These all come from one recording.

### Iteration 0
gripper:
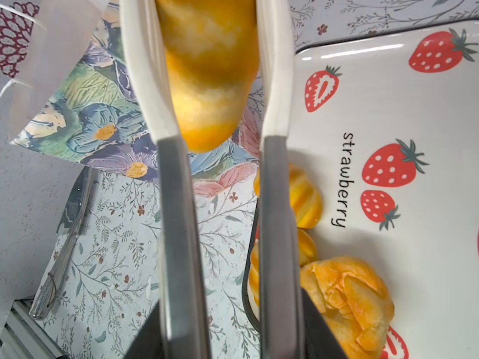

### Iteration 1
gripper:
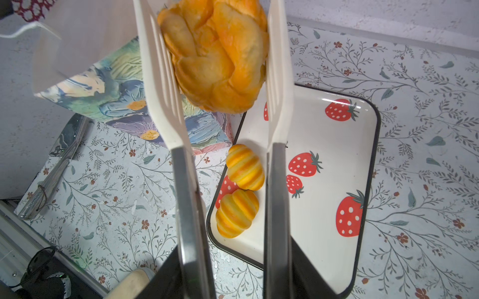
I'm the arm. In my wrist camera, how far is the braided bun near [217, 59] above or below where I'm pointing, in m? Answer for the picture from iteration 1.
up: 0.086 m

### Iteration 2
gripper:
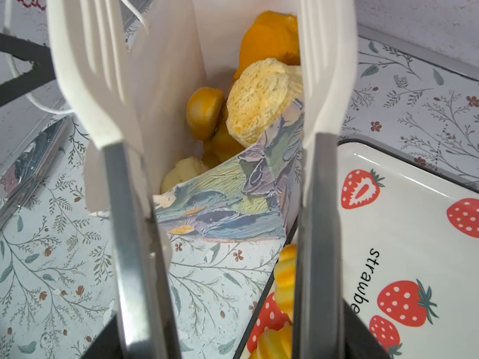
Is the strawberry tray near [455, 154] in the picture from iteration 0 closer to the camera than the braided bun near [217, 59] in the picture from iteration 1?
no
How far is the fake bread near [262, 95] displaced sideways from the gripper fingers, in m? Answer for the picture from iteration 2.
right: 0.026 m
